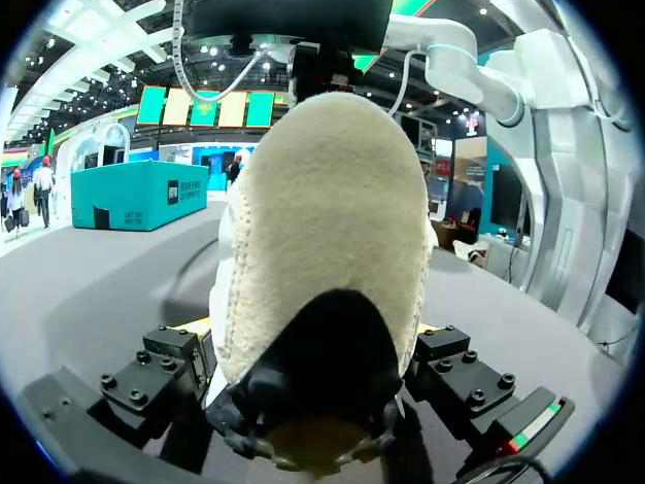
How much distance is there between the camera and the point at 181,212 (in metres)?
0.466

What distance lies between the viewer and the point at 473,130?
3.376 meters

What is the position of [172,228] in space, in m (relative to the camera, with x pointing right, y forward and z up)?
(-0.306, 0.370, 0.028)

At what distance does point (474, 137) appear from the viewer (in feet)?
11.101

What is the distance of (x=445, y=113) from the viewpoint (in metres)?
3.965

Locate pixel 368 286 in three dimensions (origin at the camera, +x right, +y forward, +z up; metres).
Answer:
(0.013, 0.062, -0.013)

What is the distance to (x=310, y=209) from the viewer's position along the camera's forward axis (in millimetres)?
62

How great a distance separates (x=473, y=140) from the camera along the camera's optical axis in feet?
11.220

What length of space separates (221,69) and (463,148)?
19.674 ft

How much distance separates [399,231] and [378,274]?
1.5cm

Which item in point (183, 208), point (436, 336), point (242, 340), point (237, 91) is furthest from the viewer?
point (237, 91)

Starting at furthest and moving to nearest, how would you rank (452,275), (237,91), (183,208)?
(237,91), (183,208), (452,275)

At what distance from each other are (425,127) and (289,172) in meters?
2.973

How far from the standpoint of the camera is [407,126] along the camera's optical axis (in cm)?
229.0

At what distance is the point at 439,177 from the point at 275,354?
522.1 cm

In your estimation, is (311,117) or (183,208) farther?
(183,208)

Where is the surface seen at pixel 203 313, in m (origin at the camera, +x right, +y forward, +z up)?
(-0.092, 0.146, -0.056)

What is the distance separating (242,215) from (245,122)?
5.453 m

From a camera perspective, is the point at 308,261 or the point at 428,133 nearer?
the point at 308,261

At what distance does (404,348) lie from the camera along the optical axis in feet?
0.210

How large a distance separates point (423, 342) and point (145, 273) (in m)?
0.259

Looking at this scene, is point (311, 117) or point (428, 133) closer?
point (311, 117)

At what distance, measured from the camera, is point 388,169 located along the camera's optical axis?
2.56 inches
